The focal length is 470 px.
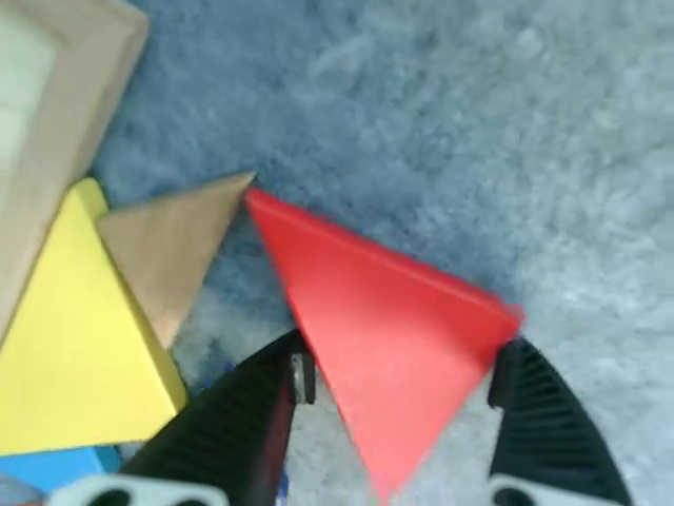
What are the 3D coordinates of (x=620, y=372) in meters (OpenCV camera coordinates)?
(0.069, 0.030, 0.121)

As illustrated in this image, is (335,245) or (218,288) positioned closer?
(335,245)

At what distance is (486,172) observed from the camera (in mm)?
101

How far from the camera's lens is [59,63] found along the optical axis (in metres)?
0.088

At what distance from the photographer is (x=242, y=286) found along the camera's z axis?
0.115 metres

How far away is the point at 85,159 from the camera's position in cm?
9.7

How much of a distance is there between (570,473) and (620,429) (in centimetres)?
6.6

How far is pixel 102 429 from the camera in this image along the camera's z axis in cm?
12.4

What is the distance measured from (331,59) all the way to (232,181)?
0.102 ft

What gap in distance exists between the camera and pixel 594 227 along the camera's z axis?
10.5cm

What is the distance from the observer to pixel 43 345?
0.113m

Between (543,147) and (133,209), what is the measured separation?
0.283 ft

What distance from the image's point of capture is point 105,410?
121 millimetres

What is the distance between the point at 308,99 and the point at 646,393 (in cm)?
11.3

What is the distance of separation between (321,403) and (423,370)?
0.116ft

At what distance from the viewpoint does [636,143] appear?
9.8cm

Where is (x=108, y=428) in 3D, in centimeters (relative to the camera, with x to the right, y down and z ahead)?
(-6.2, 4.6, 12.4)

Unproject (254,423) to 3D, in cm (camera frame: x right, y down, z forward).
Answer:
(-1.8, 3.2, 9.1)

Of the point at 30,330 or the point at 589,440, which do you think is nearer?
the point at 589,440
